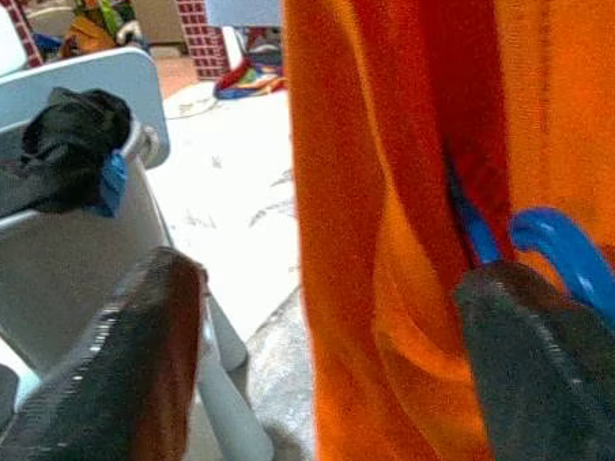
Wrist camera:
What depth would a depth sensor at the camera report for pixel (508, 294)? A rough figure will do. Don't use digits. eight centimetres
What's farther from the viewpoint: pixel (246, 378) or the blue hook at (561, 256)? pixel (246, 378)
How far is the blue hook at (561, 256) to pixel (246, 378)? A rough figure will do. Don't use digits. one hundred two centimetres
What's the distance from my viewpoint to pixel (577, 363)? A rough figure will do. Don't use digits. six centimetres
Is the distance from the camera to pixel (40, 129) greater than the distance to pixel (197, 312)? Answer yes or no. yes
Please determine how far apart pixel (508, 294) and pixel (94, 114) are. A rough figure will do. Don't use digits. sixty-five centimetres
